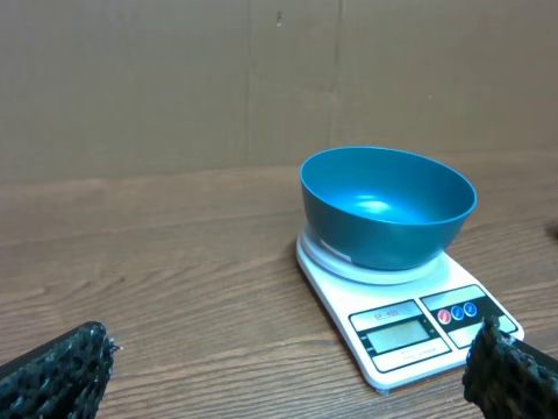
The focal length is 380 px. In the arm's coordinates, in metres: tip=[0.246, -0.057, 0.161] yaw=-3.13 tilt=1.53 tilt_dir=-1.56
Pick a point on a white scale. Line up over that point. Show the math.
White scale: pixel (407, 313)
Spot straight below the gripper: below the image
Error right in the image ≈ 0.106 m
Error up in the image ≈ 0.175 m
Image right, in the arm's axes = (cos(yaw), sin(yaw)) = (cos(-3.13), sin(-3.13)) = (-1.000, -0.012)
Image up, in the arm's axes = (-sin(yaw), cos(yaw)) = (0.012, -1.000)
Move = error right × image right + error up × image up = 0.106 × (-1.000, -0.012) + 0.175 × (0.012, -1.000) = (-0.104, -0.176) m
New position = tip + move = (0.246, -0.057) + (-0.104, -0.176) = (0.142, -0.233) m
Distance to move = √((-0.104)² + (-0.176)²) = 0.204 m
Lined up before the move (within 0.02 m)? 0.204 ≥ 0.02, so no
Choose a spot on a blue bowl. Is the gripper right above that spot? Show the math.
Blue bowl: pixel (390, 201)
Spot straight below the gripper: below the image
Error right in the image ≈ 0.117 m
Error up in the image ≈ 0.326 m
Image right, in the arm's axes = (cos(yaw), sin(yaw)) = (cos(-3.13), sin(-3.13)) = (-1.000, -0.012)
Image up, in the arm's axes = (-sin(yaw), cos(yaw)) = (0.012, -1.000)
Move = error right × image right + error up × image up = 0.117 × (-1.000, -0.012) + 0.326 × (0.012, -1.000) = (-0.113, -0.327) m
New position = tip + move = (0.246, -0.057) + (-0.113, -0.327) = (0.133, -0.384) m
Distance to move = √((-0.113)² + (-0.327)²) = 0.346 m
Lined up (within 0.02 m)? 0.346 ≥ 0.02, so no
